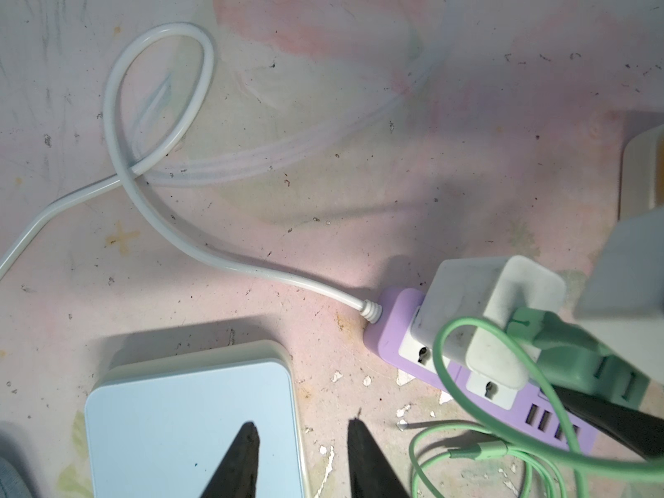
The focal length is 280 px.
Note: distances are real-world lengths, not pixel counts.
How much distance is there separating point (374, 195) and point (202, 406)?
0.584 feet

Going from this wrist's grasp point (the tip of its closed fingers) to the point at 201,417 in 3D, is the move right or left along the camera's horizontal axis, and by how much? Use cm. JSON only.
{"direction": "left", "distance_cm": 7.0}

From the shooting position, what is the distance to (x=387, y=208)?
21.8cm

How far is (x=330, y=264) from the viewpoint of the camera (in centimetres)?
20.8

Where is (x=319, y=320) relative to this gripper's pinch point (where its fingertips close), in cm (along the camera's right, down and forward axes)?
(0.0, -0.6, 11.2)

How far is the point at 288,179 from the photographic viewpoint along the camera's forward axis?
20.8 centimetres

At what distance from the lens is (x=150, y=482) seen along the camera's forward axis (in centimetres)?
15.0

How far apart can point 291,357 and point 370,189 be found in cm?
13.0

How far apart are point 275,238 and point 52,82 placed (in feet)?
0.618

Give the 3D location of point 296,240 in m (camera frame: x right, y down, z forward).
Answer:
(-0.028, -0.005, 0.205)

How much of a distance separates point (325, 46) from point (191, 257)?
0.587 ft

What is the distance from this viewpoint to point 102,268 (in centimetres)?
18.1

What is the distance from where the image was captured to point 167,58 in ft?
0.656

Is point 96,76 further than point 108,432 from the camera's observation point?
Yes

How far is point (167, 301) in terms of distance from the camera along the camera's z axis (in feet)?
0.614

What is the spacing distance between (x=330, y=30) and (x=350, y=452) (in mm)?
254

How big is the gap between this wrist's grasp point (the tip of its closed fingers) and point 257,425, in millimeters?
92

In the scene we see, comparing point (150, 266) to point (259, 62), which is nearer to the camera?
point (150, 266)

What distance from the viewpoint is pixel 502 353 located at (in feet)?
0.437

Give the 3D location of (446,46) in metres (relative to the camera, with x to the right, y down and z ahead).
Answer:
(0.086, -0.146, 0.236)

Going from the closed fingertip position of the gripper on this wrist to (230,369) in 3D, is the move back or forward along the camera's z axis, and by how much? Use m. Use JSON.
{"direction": "forward", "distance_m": 0.070}

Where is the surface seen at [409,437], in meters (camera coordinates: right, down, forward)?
(0.057, 0.132, 0.207)

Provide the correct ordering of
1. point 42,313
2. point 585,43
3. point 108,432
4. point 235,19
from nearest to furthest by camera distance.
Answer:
1. point 108,432
2. point 42,313
3. point 235,19
4. point 585,43

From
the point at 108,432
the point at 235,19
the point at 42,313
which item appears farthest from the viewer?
the point at 235,19

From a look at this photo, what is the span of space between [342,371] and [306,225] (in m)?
0.104

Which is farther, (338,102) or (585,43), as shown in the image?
(585,43)

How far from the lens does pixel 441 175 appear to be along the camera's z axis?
0.746 feet
